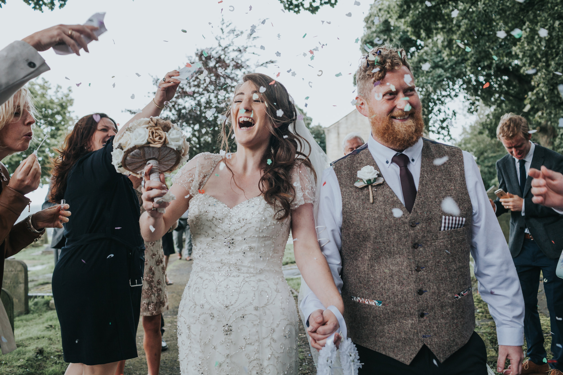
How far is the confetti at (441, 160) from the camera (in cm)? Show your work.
Opposite edges: (432, 163), (448, 158)
Real size ≈ 9.2 cm
Size in pixels = √((448 - 432)² + (163 - 158)²) = 17 px
Focal length ≈ 390 px
Depth = focal length · real size / size in pixels = 390 · 9.2 / 17 = 211.1 cm
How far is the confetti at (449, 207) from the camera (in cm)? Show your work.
Opposite edges: (450, 196), (450, 214)
Real size ≈ 9.3 cm
Size in pixels = 214 - 196 = 18 px
Depth = focal length · real size / size in pixels = 390 · 9.3 / 18 = 201.5 cm
